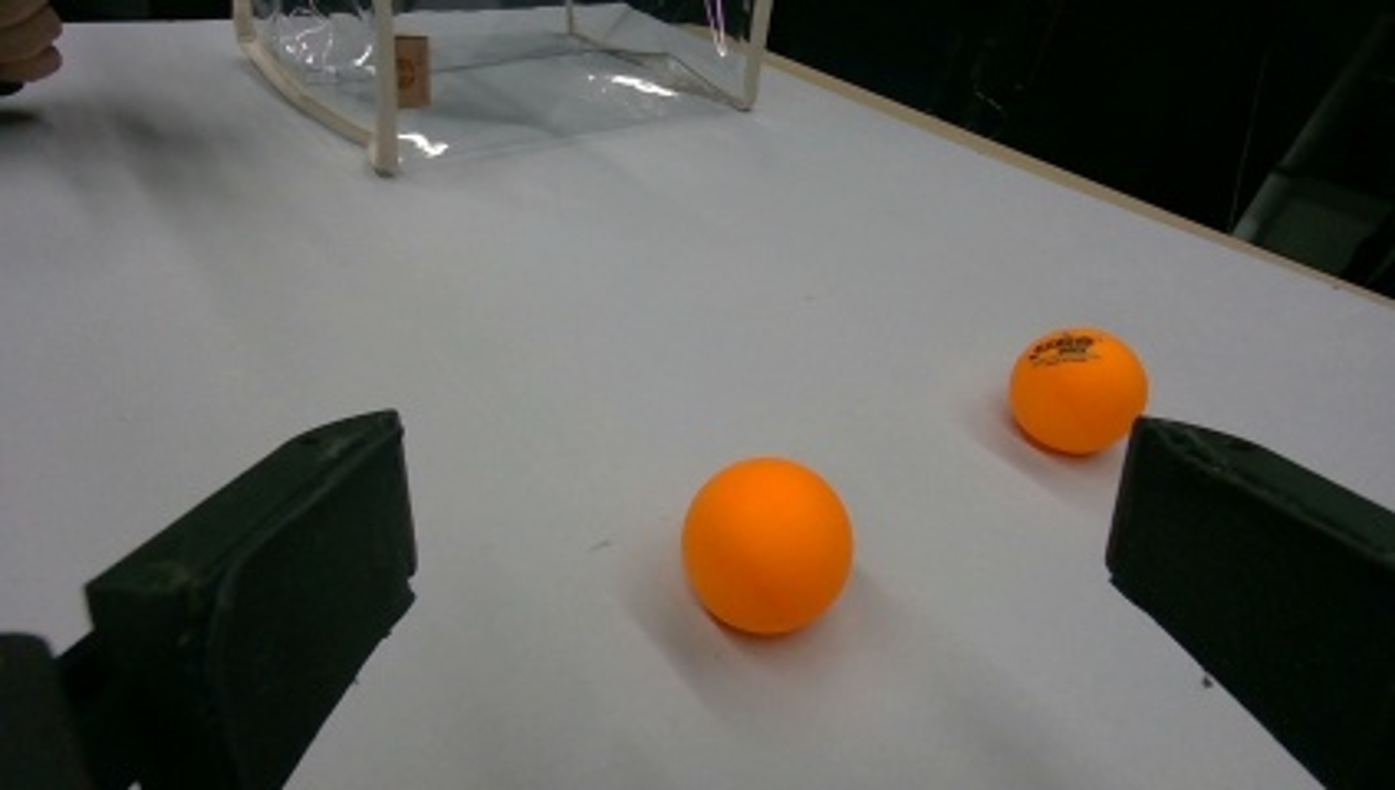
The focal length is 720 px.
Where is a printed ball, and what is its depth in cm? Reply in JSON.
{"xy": [1080, 390], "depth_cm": 21.3}
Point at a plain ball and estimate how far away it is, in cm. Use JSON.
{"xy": [764, 544], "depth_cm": 15.3}
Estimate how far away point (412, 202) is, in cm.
32.2
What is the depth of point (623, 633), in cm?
16.7
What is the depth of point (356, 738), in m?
0.142
